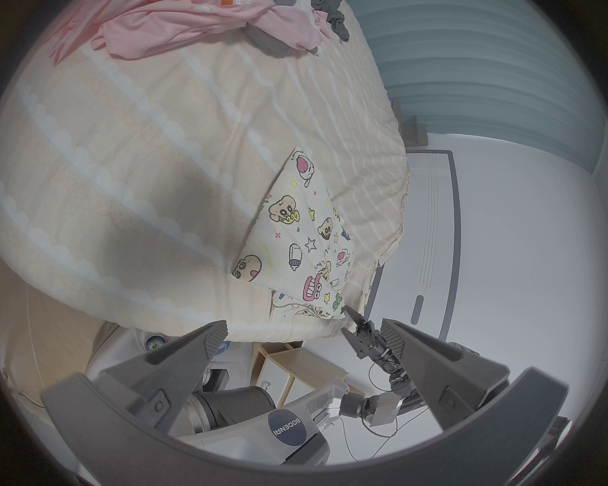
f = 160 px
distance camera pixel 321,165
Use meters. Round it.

0.32 meters

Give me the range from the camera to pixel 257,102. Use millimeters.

177 millimeters

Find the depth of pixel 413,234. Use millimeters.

883 millimeters

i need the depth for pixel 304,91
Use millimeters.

240 millimeters

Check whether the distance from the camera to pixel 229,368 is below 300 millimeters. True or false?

False

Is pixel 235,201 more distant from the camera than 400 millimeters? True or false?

False

